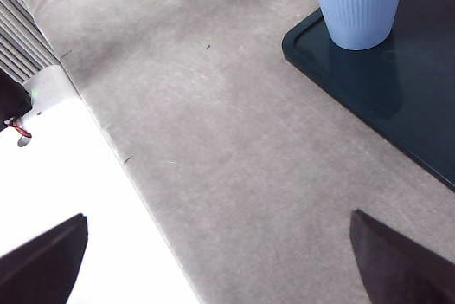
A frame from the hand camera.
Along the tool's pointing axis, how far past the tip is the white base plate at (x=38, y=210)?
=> 235 mm.
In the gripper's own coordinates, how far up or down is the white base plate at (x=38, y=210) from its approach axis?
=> 145 mm down.
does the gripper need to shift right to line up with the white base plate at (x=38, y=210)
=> No.
